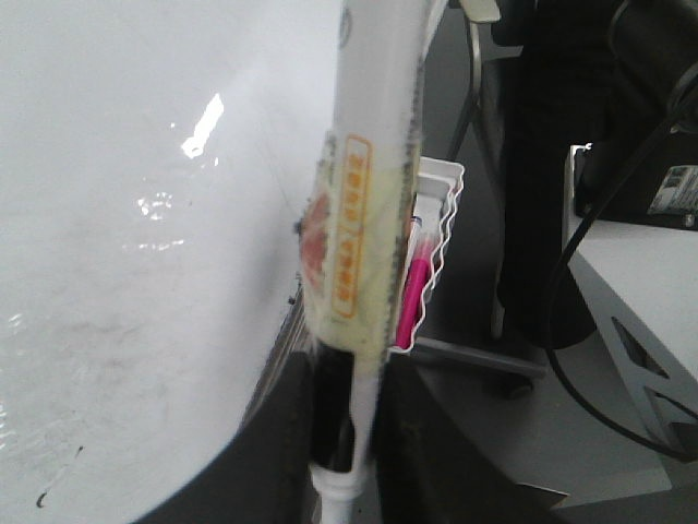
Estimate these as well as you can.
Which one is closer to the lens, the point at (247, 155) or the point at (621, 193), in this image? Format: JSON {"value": "point at (247, 155)"}
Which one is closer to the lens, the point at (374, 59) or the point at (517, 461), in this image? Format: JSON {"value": "point at (374, 59)"}
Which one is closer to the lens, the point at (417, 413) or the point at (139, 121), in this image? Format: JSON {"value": "point at (417, 413)"}
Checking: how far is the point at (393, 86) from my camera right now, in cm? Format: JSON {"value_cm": 8.5}
